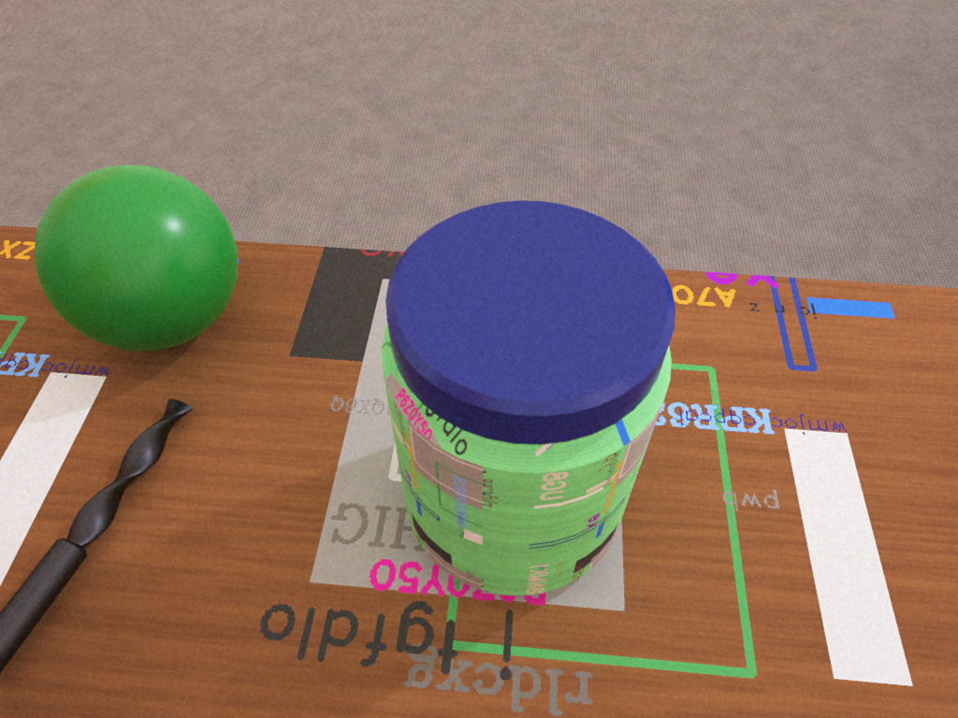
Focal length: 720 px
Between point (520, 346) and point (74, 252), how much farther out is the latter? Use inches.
Around 3.1 inches, I think.

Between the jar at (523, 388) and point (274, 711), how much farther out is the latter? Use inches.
Around 2.2 inches, I think.

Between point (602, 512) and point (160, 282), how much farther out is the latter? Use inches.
Around 2.0 inches, I think.

